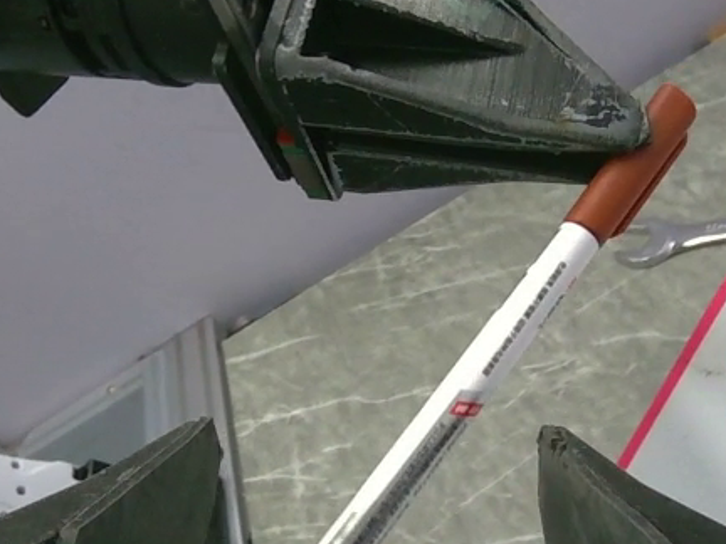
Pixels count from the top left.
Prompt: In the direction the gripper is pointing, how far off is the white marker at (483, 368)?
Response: Projected onto the approach axis, the distance from the fingertips to the white marker at (483, 368) comes to 1.6 cm.

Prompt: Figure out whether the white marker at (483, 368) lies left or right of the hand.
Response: From the hand's current position, the white marker at (483, 368) is to the right.

